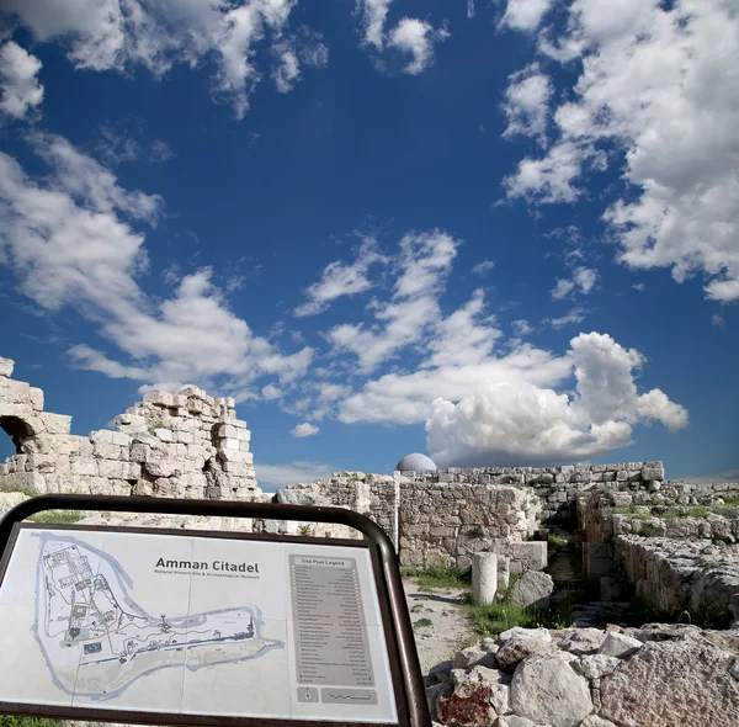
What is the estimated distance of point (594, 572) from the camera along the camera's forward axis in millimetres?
11539

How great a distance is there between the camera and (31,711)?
2.06 meters

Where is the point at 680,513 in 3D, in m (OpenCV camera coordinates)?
(6.75, 3.25, 13.73)

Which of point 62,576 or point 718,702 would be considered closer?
point 62,576

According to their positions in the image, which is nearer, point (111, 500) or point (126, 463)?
point (111, 500)

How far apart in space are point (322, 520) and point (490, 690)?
144 cm

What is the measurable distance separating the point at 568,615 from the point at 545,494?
14.8 metres

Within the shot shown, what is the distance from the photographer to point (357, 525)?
2623 mm

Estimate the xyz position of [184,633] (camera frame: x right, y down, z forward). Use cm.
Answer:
(-66, 96, 225)

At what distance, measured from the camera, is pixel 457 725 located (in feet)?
10.5

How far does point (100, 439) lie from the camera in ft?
36.8

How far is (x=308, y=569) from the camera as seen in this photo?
250 centimetres

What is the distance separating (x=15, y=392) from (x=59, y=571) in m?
8.84

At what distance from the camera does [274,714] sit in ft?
6.98

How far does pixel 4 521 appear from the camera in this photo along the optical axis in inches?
97.0

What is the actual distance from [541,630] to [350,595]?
6.81 ft

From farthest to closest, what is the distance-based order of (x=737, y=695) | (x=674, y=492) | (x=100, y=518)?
(x=674, y=492) → (x=100, y=518) → (x=737, y=695)

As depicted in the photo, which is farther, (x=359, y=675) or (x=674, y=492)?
(x=674, y=492)

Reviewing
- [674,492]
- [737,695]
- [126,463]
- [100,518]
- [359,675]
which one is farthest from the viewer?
[674,492]

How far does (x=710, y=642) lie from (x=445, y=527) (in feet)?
38.5

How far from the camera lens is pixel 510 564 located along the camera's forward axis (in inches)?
503

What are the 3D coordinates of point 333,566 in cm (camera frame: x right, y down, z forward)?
(-15, 82, 255)

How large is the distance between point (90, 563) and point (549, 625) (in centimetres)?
719
